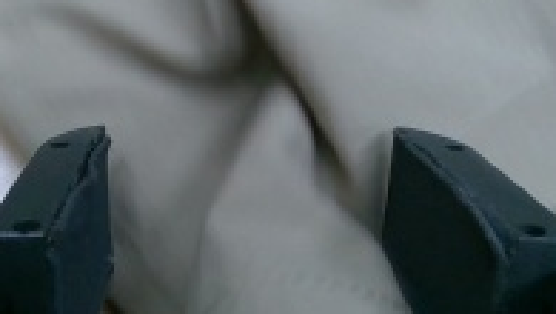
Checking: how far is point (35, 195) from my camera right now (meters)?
0.074

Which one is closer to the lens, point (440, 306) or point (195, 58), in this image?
point (440, 306)

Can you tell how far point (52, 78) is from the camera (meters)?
0.104

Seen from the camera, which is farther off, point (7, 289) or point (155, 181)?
point (155, 181)

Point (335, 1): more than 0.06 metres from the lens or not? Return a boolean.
True

